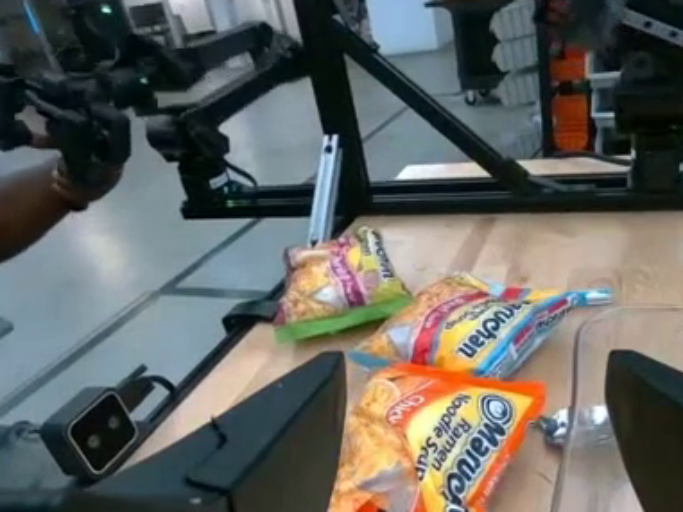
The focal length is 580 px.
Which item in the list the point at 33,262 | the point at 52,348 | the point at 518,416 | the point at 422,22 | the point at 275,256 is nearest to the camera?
the point at 518,416

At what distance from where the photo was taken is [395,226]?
69.9 centimetres

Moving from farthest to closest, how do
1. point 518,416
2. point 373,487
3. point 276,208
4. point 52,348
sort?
1. point 52,348
2. point 276,208
3. point 518,416
4. point 373,487

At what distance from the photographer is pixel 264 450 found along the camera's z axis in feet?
0.222

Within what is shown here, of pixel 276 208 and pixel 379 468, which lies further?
pixel 276 208

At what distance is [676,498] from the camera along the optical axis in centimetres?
7.5

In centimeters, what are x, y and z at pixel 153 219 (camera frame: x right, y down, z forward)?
(-113.9, -22.4, 374.8)

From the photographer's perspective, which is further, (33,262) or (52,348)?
(33,262)

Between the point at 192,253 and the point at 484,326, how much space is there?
2848 millimetres

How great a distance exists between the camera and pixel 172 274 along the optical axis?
291.5 centimetres

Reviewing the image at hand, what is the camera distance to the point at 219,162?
0.850m

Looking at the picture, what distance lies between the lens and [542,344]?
0.434 m

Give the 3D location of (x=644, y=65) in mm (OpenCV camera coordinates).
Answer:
(293, -185, 529)

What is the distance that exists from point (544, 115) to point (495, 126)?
705 millimetres

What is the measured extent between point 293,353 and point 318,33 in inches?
14.57

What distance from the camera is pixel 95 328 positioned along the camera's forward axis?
2.559m

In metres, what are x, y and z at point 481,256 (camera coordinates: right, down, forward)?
(0.145, 0.001, 0.583)

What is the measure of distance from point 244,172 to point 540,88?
198.1cm

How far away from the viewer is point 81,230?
3829 millimetres

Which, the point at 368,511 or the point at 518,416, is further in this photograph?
the point at 518,416

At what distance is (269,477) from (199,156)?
79.8cm

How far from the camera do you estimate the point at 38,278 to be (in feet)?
10.615
